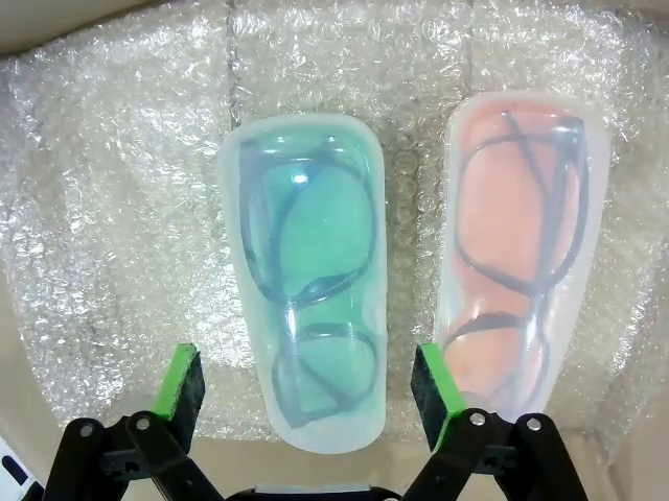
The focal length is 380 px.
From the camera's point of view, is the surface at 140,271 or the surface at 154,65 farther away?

the surface at 140,271

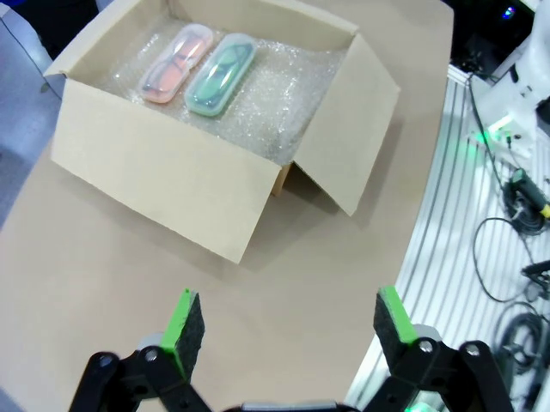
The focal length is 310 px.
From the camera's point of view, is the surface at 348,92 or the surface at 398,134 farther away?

the surface at 398,134

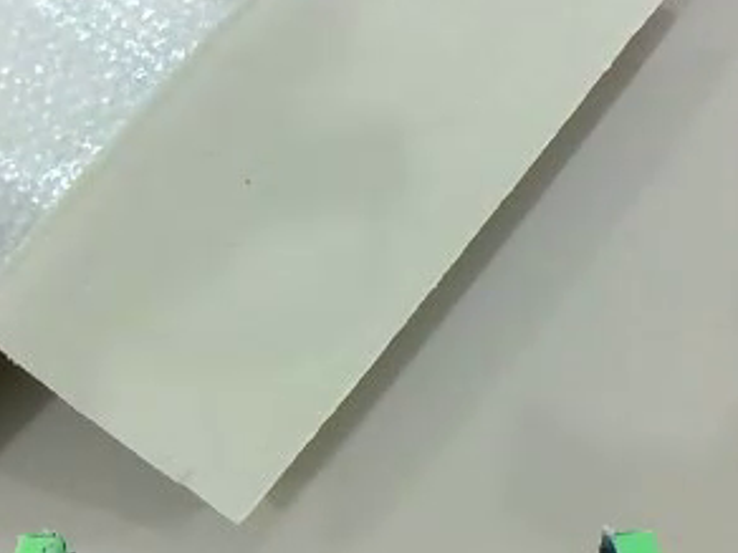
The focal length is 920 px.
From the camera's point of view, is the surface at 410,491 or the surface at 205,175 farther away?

the surface at 410,491

